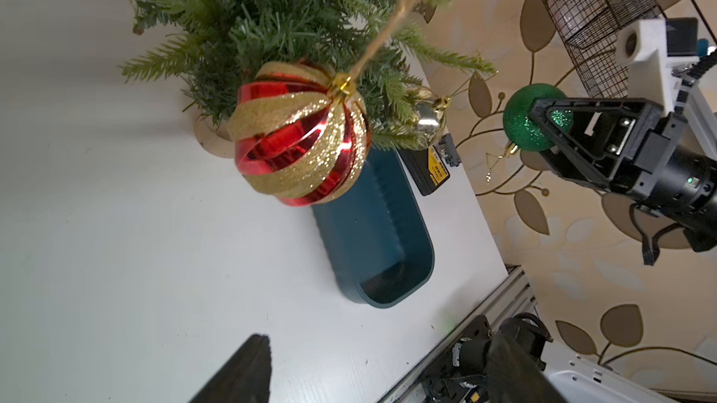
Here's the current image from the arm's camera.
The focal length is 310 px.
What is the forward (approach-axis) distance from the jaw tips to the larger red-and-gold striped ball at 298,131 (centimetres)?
approximately 7.4 cm
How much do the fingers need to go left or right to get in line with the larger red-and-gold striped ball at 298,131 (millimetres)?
left 37 mm
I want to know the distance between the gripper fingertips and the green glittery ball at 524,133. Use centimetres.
approximately 24.4 cm
